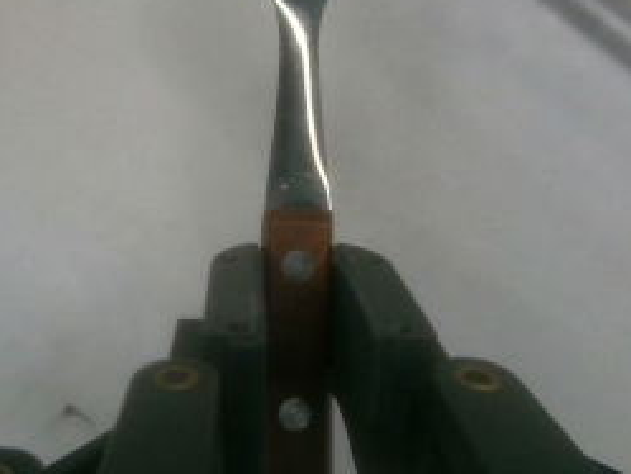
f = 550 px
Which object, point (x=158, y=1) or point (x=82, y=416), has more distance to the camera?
Point (x=158, y=1).
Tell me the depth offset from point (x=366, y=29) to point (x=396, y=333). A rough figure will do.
-91 mm.
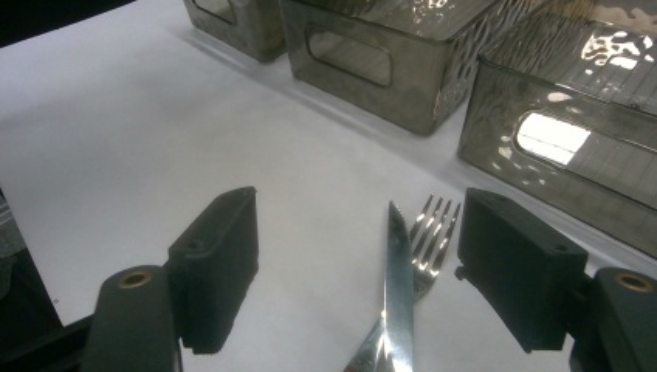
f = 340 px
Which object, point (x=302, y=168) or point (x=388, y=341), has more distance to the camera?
Point (x=302, y=168).
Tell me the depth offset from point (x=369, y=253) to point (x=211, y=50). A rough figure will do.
172 mm.
